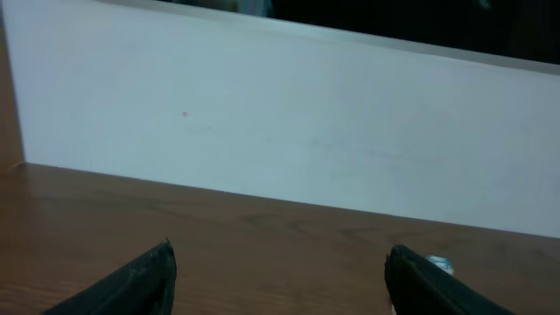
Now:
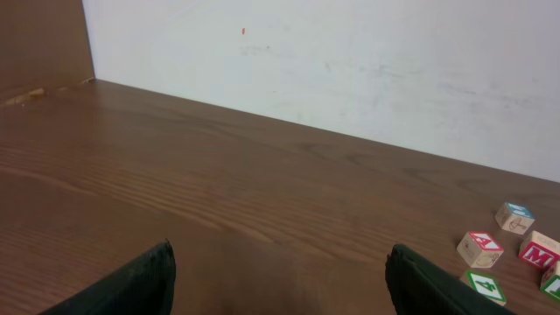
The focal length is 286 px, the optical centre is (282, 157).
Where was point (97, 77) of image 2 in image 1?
[27, 160]
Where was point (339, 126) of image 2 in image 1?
[282, 193]
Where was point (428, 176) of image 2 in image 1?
[365, 235]
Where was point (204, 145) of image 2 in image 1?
[146, 229]
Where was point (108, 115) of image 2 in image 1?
[39, 205]
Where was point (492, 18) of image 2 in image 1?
[395, 98]
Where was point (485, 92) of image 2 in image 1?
[401, 155]
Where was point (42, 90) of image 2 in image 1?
out of view
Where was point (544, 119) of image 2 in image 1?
[451, 175]
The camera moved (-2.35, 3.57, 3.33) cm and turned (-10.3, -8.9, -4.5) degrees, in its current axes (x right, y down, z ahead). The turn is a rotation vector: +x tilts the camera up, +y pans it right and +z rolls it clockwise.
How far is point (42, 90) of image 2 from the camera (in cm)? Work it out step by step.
In image 1: out of view, so can't triangulate
Estimated depth ≈ 54.9 cm
